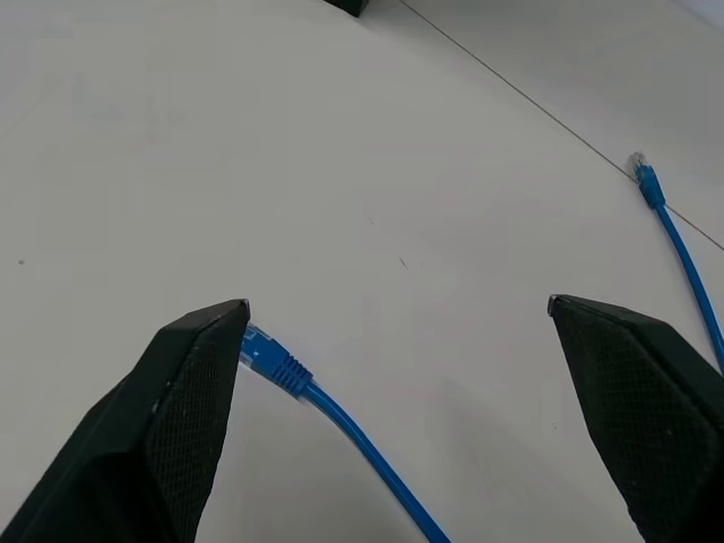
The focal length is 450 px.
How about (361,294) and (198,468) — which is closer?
(198,468)

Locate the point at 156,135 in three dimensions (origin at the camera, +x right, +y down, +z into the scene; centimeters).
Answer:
(-8.8, -6.0, 19.5)

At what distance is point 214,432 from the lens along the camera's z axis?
0.258ft

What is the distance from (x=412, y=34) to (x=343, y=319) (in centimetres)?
22.8

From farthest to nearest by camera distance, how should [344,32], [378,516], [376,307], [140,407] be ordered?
[344,32], [376,307], [378,516], [140,407]

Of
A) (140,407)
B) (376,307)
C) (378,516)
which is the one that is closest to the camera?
(140,407)

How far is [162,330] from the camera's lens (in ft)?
0.25

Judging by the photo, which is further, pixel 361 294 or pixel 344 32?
pixel 344 32

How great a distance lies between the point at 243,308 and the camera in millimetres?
99

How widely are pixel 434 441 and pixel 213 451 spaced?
9.9 centimetres

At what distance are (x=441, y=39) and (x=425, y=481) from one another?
0.29m

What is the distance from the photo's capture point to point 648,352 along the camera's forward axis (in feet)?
0.23

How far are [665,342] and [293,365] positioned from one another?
0.11m

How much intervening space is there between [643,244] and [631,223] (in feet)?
0.05

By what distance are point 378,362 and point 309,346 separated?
27 mm

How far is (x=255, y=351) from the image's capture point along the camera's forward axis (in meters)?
0.15

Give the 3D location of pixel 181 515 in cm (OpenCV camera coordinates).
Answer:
(-2.6, 3.6, 6.5)

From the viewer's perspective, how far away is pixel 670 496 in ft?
0.21

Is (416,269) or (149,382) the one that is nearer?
(149,382)

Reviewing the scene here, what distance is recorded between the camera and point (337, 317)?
0.570ft

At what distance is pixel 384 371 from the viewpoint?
16.7 cm

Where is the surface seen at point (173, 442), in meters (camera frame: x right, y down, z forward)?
(-0.026, 0.024, 0.063)

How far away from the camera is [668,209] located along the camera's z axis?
11.18 inches
